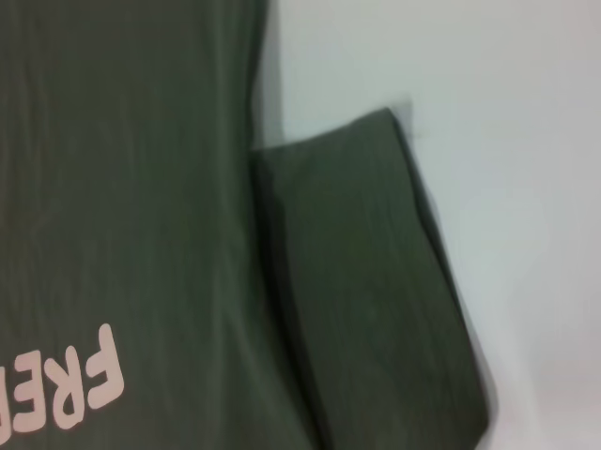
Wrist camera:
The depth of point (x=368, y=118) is 0.269 m.
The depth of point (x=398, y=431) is 0.244 m.
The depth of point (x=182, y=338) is 0.321 m.
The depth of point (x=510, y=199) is 0.231 m.
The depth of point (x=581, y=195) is 0.217 m.
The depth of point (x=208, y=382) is 0.306 m.
